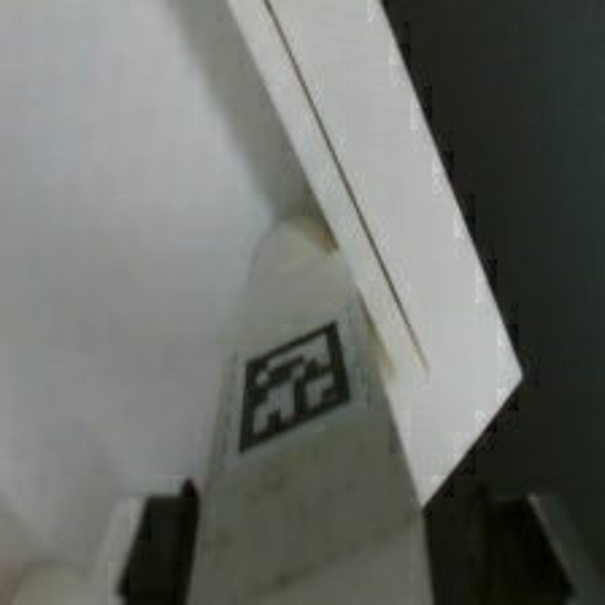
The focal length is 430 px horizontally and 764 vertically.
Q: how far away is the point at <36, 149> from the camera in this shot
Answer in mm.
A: 129 millimeters.
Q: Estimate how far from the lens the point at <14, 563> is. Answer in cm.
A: 15.8 centimeters.
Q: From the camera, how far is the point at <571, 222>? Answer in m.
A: 0.148 meters.
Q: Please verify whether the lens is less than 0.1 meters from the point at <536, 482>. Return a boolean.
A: False
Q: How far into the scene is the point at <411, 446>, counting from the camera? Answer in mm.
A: 128 millimeters.
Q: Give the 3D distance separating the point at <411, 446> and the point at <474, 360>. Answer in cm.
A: 2.3 centimeters.
